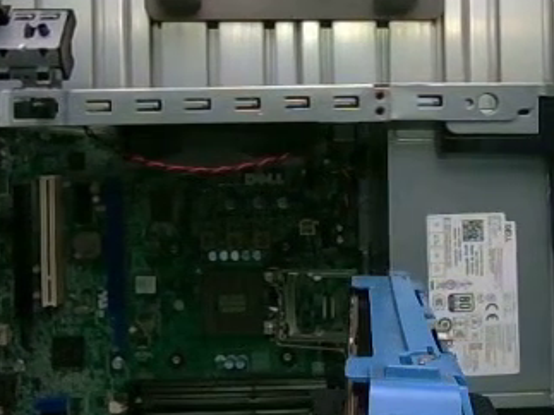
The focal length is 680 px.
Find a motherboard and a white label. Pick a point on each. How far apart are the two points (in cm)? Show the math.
Motherboard: pixel (177, 264), depth: about 45.6 cm
White label: pixel (470, 246), depth: about 32.2 cm
Offset in the image plane: about 17.7 cm
Depth offset = 45.6 - 32.2 = 13.4 cm
Straight-line distance = sqrt(offset in the image plane^2 + depth offset^2) = sqrt(17.7^2 + 13.4^2) = 22.2 cm
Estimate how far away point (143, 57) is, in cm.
46.9
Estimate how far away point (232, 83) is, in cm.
47.1
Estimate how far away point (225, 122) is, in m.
0.30
